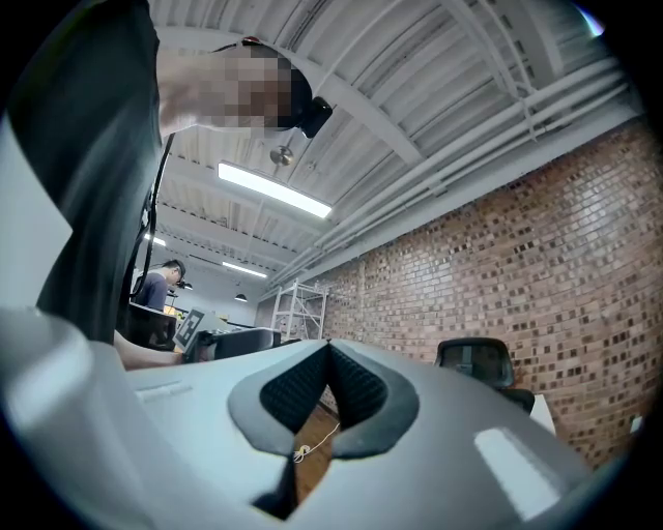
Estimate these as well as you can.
Pixel (x=404, y=383) has a depth from the camera of 54 mm.
The z-distance from the camera to pixel (x=406, y=382) is 54 mm.
In the real scene, pixel (x=404, y=383) and pixel (x=406, y=382) are separated by 1 mm, point to point.
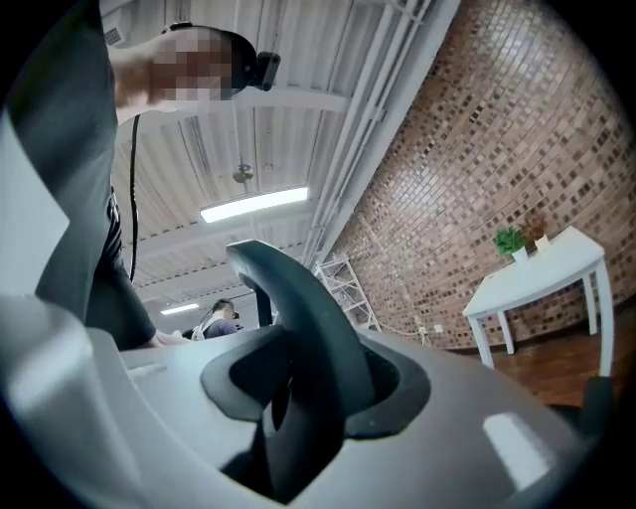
Pixel (x=373, y=352) has a depth from the camera of 64 mm.
The z-distance from the camera to pixel (x=354, y=367) is 63 mm.
In the real scene, pixel (x=373, y=352) and pixel (x=354, y=367) are separated by 12 mm, point to point.
